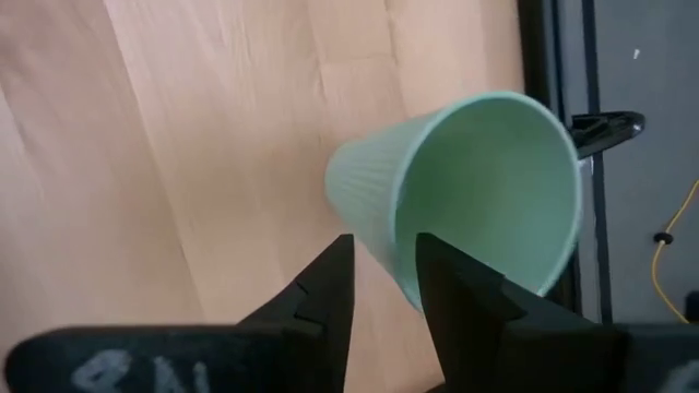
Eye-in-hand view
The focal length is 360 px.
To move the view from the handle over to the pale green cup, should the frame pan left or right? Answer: Left.
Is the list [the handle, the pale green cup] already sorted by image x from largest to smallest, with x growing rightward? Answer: Yes.
